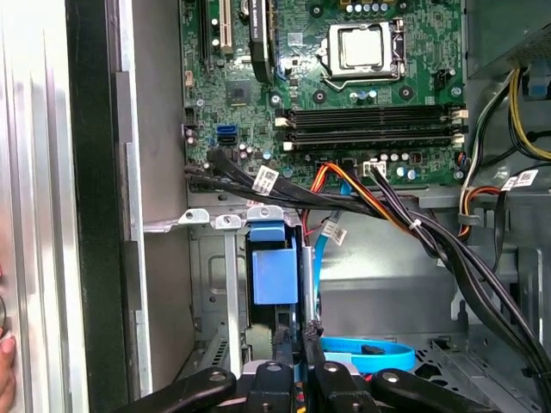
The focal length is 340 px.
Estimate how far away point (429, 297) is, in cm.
31.9
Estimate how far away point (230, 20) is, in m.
0.290
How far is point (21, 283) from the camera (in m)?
0.331
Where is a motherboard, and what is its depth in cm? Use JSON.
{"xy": [297, 85], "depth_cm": 29.7}
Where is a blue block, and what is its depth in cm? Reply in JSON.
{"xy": [274, 266], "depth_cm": 16.3}
